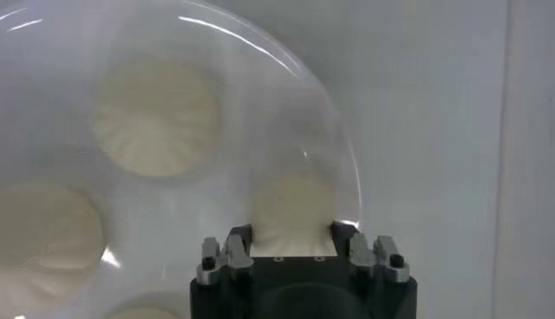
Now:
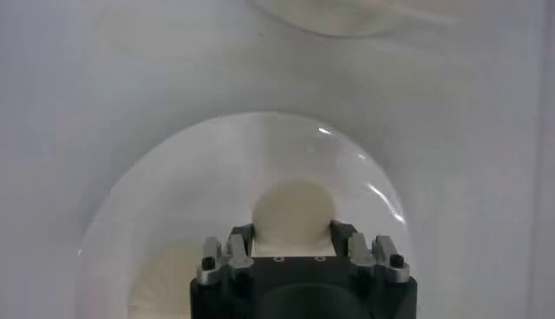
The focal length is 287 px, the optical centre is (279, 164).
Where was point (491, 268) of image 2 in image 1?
[454, 204]
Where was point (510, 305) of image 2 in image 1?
[474, 245]
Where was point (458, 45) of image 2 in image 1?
out of view
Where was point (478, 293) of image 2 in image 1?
[440, 233]
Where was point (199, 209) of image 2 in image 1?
[61, 131]
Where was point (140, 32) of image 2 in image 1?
out of view
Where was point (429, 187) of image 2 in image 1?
[380, 108]
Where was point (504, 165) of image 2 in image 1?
[467, 83]
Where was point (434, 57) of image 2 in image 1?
out of view
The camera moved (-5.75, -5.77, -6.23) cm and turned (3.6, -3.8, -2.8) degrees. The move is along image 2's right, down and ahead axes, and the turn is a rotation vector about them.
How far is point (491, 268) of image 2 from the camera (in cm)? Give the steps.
In image 1: (454, 204)
Lens distortion: small
Without the rotation = (454, 204) rotated by (-3.6, 3.8, 2.8) degrees = (481, 234)
Disparity in y = 234 − 268 = -34 px
Pixels from centre = 234 − 164 = 70 px
Depth = (focal length × move down − pixels from centre × move ahead) / disparity = (287 × (-5.77) − 70 × (-6.23)) / (-34) = (-1655.99 − (-436.1)) / (-34) = -1219.89 / (-34) = 35.9 cm
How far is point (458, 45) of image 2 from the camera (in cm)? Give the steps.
In image 1: out of view, so can't triangulate
Depth by eye ≈ 33.2 cm
